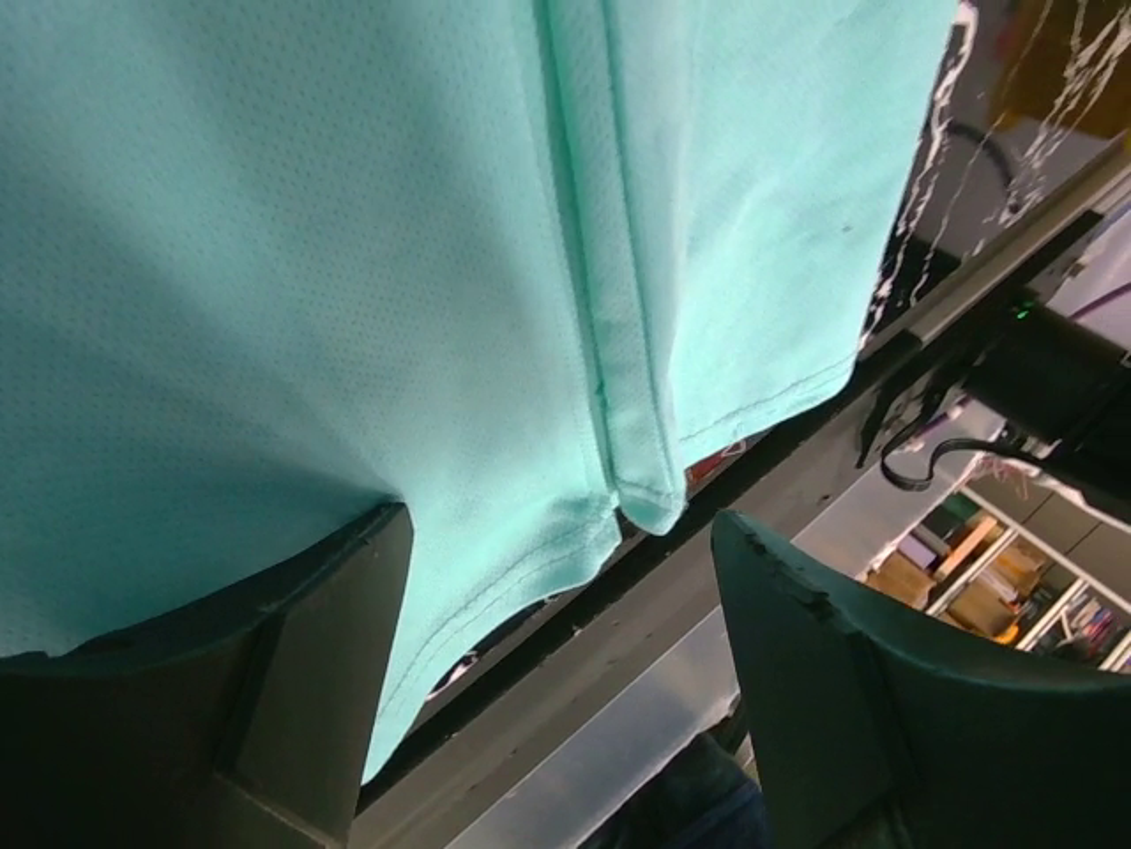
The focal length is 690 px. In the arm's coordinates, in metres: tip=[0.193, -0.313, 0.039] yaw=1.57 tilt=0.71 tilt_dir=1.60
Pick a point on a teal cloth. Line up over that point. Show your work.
Teal cloth: at (478, 264)
Going straight down, the gripper lands at: (501, 462)
Error right in the picture: about 0.000 m
Error up in the picture: about 0.053 m
Picture right, in the arm's axes = (cos(yaw), sin(yaw)) = (cos(1.57), sin(1.57)) = (0.001, 1.000)
Picture up, in the arm's axes = (-sin(yaw), cos(yaw)) = (-1.000, 0.001)
Move = error right * picture right + error up * picture up = 0.000 * (0.001, 1.000) + 0.053 * (-1.000, 0.001) = (-0.053, 0.000) m
Target = tip + move = (0.193, -0.313) + (-0.053, 0.000) = (0.140, -0.313) m
Length of the move = sqrt((-0.053)^2 + 0.000^2) = 0.053 m
Already lined up (within 0.02 m)? 0.053 >= 0.02, so no
